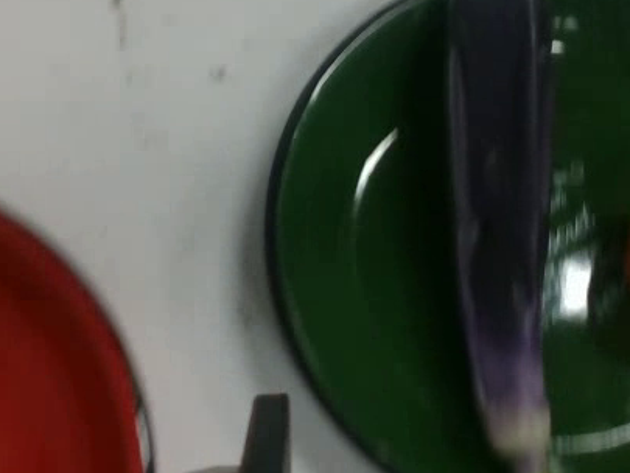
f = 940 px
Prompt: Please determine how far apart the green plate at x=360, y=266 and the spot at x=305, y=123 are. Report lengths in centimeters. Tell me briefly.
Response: From the green plate at x=360, y=266 to the spot at x=305, y=123 it is 5.9 centimeters.

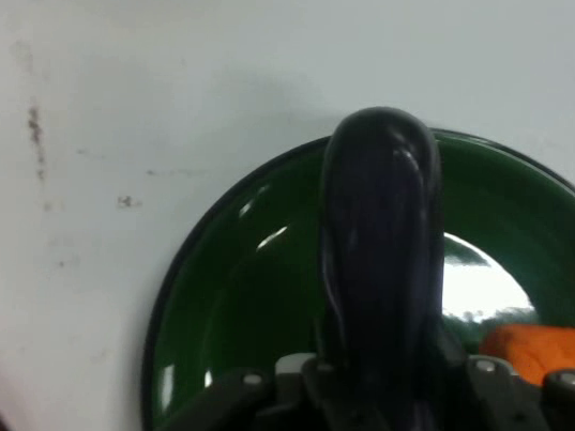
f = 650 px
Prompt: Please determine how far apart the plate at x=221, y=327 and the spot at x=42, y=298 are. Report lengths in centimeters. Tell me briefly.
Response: From the plate at x=221, y=327 to the spot at x=42, y=298 it is 8.3 centimeters.

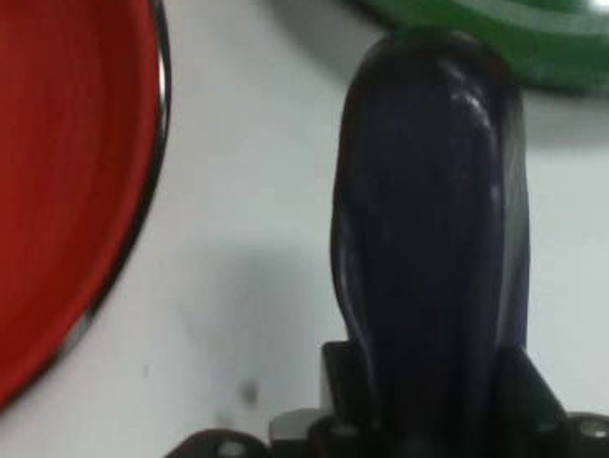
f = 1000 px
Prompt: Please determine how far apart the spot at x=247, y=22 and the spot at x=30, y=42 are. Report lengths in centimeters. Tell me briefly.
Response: From the spot at x=247, y=22 to the spot at x=30, y=42 it is 7.0 centimeters.

